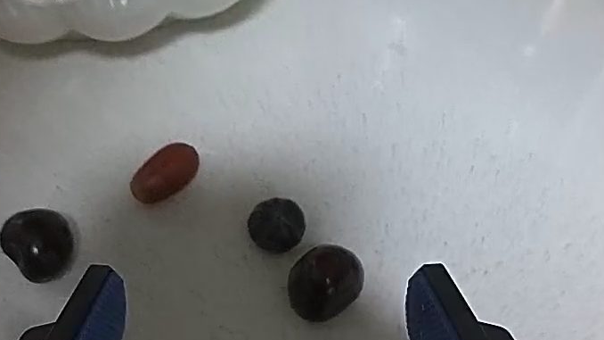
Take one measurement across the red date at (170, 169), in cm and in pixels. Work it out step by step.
Actual span ~ 3.2 cm
Opposite edges: (133, 196), (196, 152)
Span in the image = sqrt((196 - 133)**2 + (196 - 152)**2) = 77 px
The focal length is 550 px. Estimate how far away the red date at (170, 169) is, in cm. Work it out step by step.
Depth = focal length * actual span / span in the image = 550 * 3.2 / 77 = 22.9 cm
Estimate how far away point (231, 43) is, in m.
0.30
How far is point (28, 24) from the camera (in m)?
0.24
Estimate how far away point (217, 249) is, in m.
0.21
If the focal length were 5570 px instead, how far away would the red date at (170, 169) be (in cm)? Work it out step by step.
Depth = focal length * actual span / span in the image = 5570 * 3.2 / 77 = 231.5 cm
